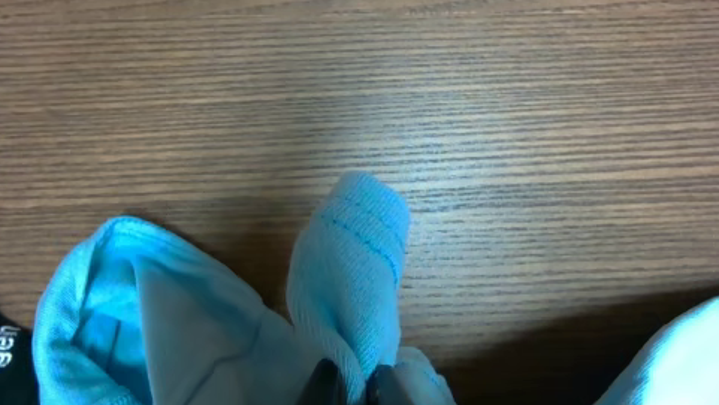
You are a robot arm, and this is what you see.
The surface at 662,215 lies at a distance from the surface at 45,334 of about 271 millimeters.
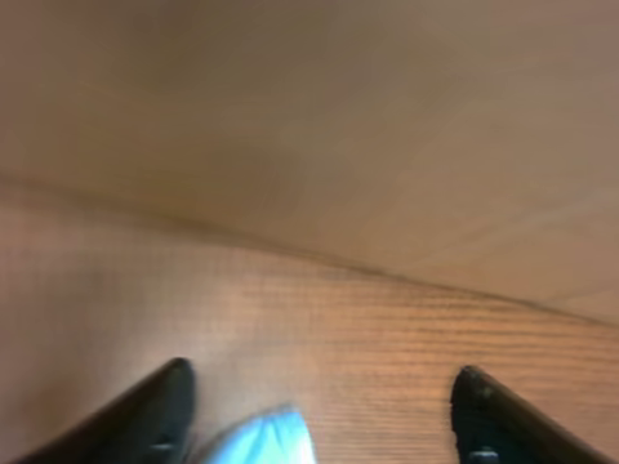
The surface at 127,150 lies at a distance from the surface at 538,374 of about 316 millimeters.
